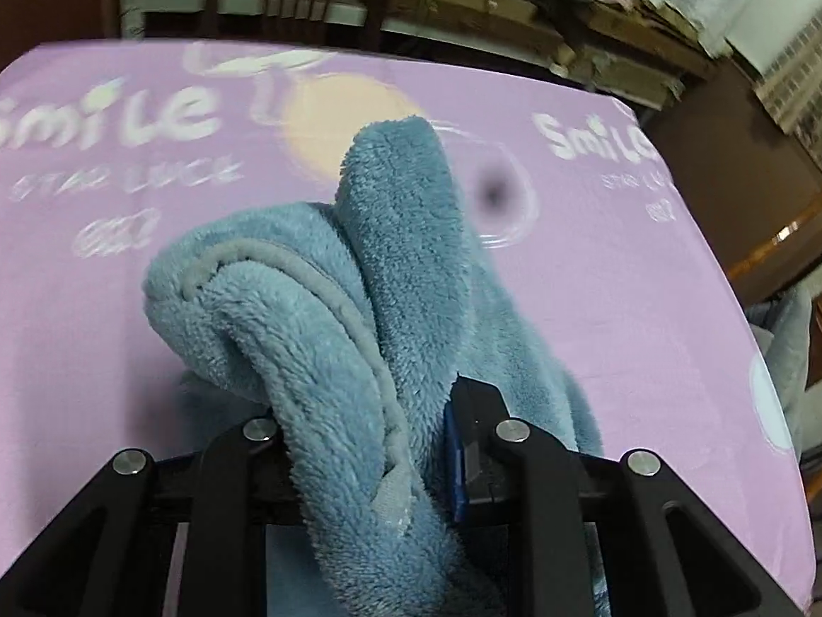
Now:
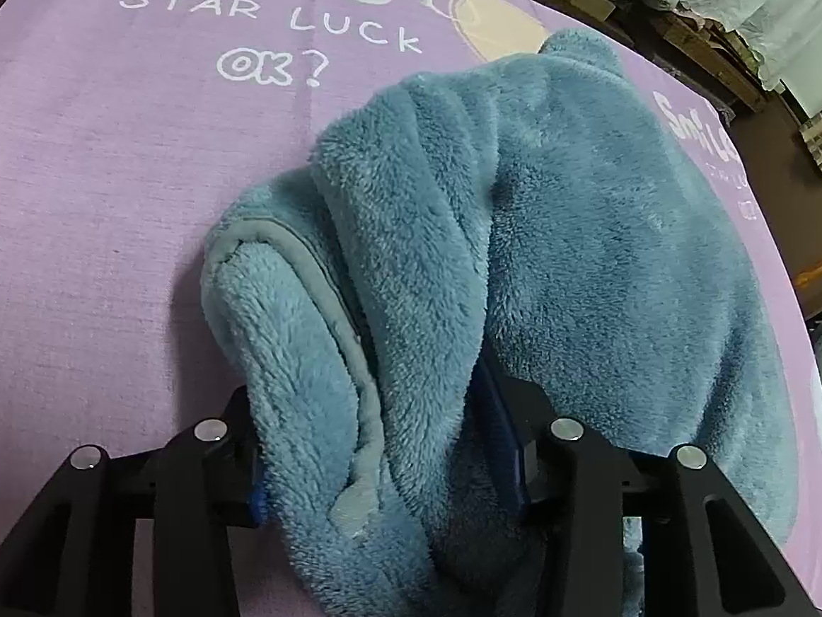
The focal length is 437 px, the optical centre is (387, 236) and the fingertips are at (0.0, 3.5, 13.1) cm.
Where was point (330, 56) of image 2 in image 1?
[160, 210]
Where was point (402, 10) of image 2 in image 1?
[227, 134]
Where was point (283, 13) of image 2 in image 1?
[123, 176]
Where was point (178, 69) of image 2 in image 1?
[51, 255]
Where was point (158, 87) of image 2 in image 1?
[41, 273]
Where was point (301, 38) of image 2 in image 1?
[135, 200]
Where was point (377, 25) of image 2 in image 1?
[203, 161]
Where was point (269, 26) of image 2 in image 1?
[113, 193]
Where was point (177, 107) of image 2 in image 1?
[51, 290]
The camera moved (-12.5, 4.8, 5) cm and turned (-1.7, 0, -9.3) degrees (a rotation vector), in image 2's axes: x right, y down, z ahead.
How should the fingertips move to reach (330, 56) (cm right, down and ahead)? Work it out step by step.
Match in image 1: (160, 210)
Lens distortion: too large to triangulate
Estimated depth ≈ 22.5 cm
Right of the camera ≈ -3.2 cm
Down from the camera ≈ -9.9 cm
Offset = (right, down, depth) - fingertips = (-3.2, -9.9, 22.5) - (0.0, 3.5, 13.1) = (-3.2, -13.4, 9.4) cm
Is that point where the fingertips would close? no
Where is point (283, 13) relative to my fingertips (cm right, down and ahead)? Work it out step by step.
Match in image 1: (123, 176)
Lens distortion: too large to triangulate
Estimated depth ≈ 22.9 cm
Right of the camera ≈ -6.2 cm
Down from the camera ≈ -13.3 cm
Offset = (right, down, depth) - fingertips = (-6.2, -13.3, 22.9) - (0.0, 3.5, 13.1) = (-6.2, -16.8, 9.8) cm
Is that point where the fingertips would close? no
